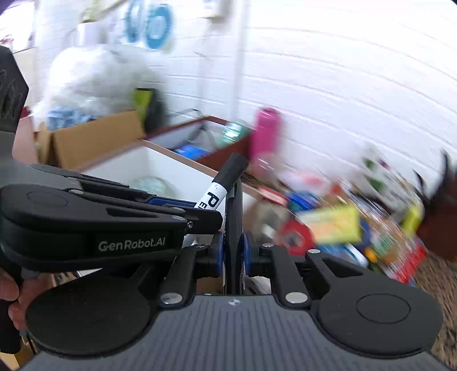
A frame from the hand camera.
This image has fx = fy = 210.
Work out how long the pink bottle is. I need it in mm. Answer in JSON.

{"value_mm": 194}

Width of the pink bottle greater than 100 mm? Answer in JSON.

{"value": false}

Work out how far the brown box at pixel (72, 148) is from the camera's viewpoint. I need it in mm. Answer in JSON.

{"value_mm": 524}

